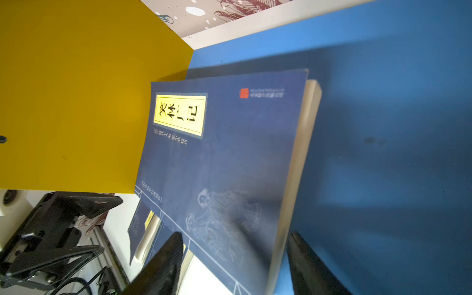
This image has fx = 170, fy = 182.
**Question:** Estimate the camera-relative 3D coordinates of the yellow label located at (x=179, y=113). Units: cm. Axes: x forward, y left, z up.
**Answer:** (15.5, 5.2, 2.8)

